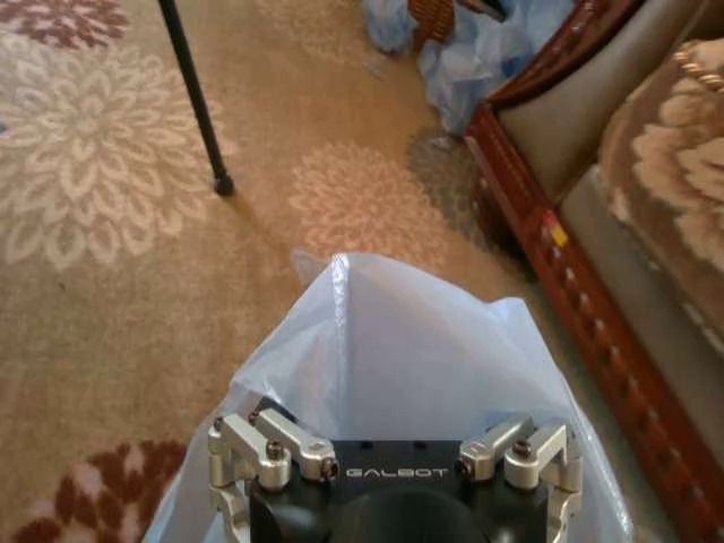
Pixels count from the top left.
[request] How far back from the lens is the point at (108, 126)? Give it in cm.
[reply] Approximately 60.0 centimeters.
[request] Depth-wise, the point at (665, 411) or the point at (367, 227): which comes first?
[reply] The point at (665, 411) is nearer.
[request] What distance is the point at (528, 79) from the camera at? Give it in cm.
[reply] Depth: 70.9 centimeters.
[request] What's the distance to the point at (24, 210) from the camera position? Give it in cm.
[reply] The depth is 47.8 centimeters.
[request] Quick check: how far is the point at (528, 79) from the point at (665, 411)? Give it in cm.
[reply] roughly 48.1 centimeters
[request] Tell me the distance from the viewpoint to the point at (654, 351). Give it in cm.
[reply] 52.9 centimeters from the camera.
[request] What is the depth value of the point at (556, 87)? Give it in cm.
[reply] Approximately 66.0 centimeters.
